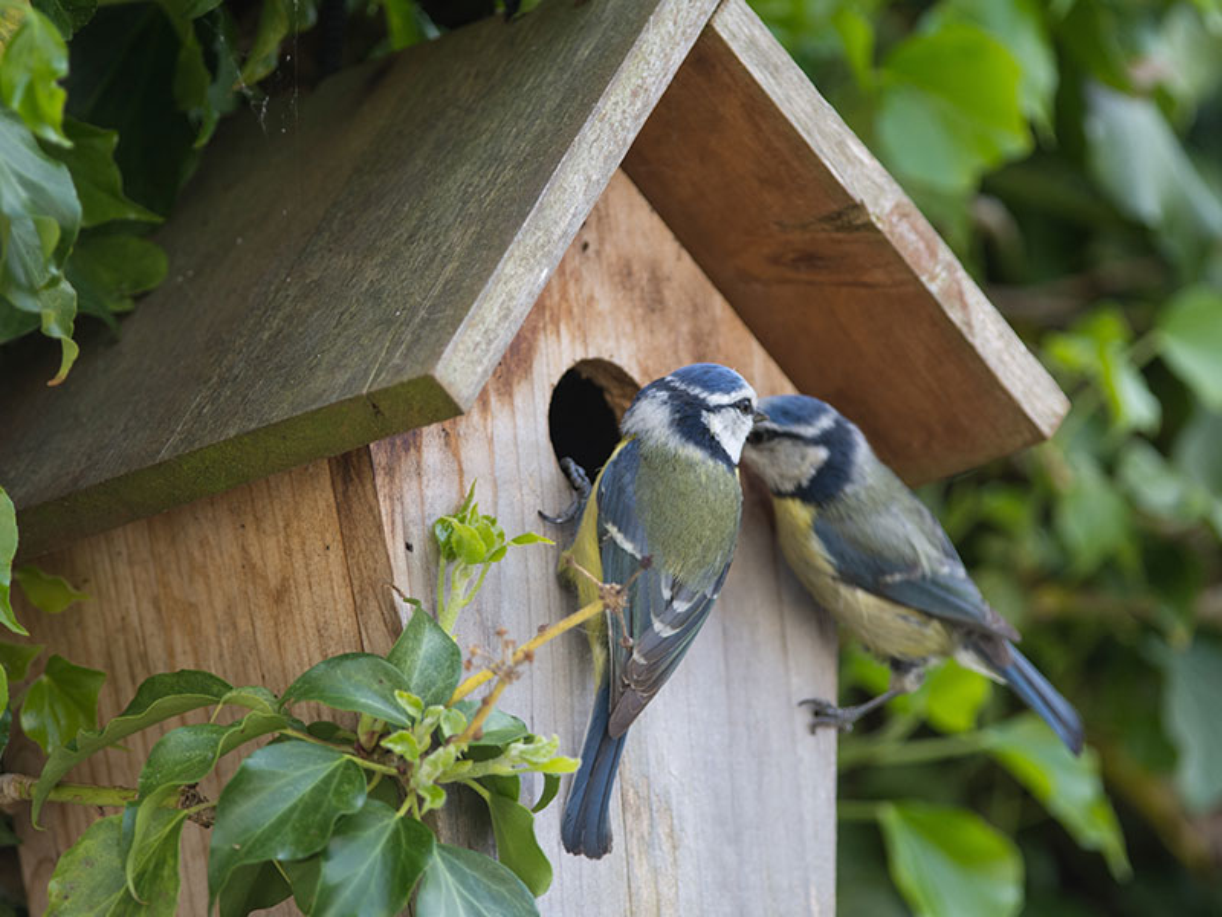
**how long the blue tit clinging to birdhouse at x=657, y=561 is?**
118 mm

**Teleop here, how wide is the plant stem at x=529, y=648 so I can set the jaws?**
3 mm

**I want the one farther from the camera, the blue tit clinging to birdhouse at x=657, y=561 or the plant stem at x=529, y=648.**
The blue tit clinging to birdhouse

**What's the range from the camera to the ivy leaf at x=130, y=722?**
445 mm

